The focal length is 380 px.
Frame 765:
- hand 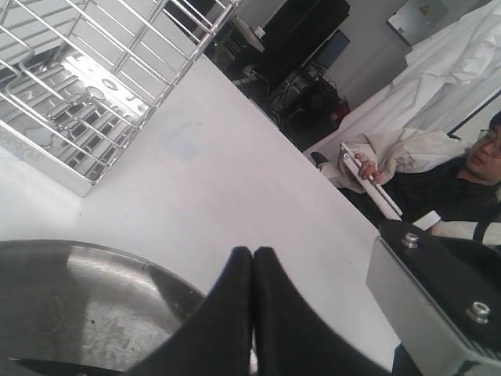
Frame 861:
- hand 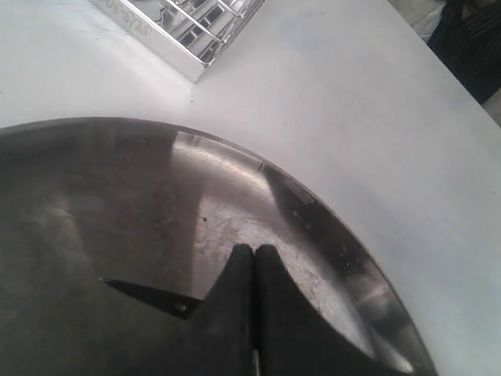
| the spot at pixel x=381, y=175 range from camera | 12.5 in |
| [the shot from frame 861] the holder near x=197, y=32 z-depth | 10.4 in |
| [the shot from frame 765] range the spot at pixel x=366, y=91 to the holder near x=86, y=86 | 137.3 in |
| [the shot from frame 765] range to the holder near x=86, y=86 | 15.6 in |
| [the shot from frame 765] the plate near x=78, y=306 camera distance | 8.5 in |
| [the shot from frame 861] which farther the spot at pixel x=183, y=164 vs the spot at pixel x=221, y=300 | the spot at pixel x=183, y=164 |
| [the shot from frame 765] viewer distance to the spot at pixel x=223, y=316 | 3.1 in |
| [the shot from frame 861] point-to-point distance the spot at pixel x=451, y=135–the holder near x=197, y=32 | 13.7 in |
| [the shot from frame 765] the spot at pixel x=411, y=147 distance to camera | 42.3 in |
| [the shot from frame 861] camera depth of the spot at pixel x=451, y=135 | 18.4 in |
